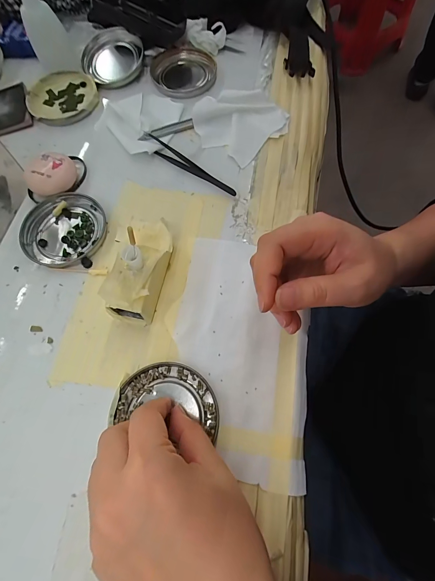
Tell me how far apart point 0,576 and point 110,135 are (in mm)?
384

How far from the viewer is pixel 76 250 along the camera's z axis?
28.2 cm

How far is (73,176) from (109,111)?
0.306 ft

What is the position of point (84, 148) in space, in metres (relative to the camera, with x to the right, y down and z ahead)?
(-0.145, -0.155, 0.324)

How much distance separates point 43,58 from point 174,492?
474 mm

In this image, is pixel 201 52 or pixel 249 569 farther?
pixel 201 52

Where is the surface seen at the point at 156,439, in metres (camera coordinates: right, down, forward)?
(-0.032, 0.078, 0.155)

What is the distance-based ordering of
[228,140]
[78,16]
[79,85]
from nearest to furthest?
[228,140], [79,85], [78,16]

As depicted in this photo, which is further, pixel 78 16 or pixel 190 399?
pixel 78 16

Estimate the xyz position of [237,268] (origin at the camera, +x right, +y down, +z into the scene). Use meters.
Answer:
(0.018, -0.020, 0.268)

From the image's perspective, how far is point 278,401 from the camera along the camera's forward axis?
9.03 inches

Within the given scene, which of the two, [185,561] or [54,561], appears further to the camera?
[54,561]

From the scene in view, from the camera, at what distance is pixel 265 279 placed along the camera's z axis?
0.590ft

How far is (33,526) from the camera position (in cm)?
20.7

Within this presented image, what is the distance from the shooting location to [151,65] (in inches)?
14.22

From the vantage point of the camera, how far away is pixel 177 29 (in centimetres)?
36.1

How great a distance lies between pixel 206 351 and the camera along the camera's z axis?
0.796 feet

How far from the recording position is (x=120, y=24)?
13.94 inches

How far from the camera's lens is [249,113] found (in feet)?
1.04

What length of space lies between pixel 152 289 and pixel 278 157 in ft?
0.63

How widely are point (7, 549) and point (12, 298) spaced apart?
0.608 ft

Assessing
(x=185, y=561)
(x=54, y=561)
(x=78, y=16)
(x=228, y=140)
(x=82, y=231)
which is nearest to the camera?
(x=185, y=561)

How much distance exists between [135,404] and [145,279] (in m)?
0.10
